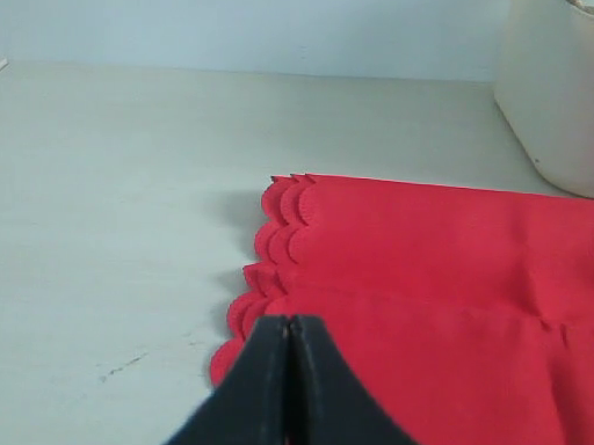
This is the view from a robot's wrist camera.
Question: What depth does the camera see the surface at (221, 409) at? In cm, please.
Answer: 8.1

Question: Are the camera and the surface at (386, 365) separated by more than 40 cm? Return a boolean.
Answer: false

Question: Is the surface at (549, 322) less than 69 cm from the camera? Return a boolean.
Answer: true

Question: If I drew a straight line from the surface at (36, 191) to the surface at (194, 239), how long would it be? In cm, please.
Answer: 14.7

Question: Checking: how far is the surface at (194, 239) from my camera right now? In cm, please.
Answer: 42.1

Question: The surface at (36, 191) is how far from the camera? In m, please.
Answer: 0.464

